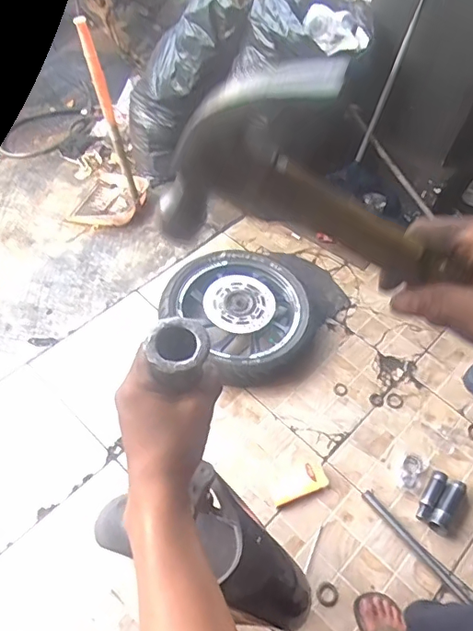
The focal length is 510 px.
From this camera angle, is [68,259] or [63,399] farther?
[68,259]

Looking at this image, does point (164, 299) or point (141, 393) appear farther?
point (164, 299)

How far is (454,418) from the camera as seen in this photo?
1521 mm

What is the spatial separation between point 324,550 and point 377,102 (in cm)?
140.6

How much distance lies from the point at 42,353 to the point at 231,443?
25.14 inches

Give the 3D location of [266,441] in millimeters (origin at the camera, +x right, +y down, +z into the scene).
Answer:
(85, 360, 1443)

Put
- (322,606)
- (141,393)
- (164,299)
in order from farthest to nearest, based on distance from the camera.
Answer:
(164,299) → (322,606) → (141,393)

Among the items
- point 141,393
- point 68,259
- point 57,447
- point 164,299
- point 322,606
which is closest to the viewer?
point 141,393

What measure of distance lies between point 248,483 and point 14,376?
751 mm

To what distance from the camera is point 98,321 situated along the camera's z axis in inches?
64.90

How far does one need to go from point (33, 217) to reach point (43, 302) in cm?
47.5

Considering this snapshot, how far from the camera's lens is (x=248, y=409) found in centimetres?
150.4

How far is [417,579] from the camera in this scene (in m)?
1.255

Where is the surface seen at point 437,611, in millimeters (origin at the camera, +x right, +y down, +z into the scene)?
(299, 441, 746)

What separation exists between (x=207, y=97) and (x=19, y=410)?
1161 millimetres

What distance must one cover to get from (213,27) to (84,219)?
81.6 centimetres

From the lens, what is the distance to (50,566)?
1.225 metres

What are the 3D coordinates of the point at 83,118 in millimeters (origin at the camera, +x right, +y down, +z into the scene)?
(-732, -942, 2495)

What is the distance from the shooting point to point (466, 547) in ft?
4.258

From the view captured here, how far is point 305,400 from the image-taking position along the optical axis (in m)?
1.533

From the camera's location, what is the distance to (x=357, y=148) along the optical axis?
1.913m

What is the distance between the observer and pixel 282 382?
1.546 metres

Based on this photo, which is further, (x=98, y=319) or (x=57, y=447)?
(x=98, y=319)
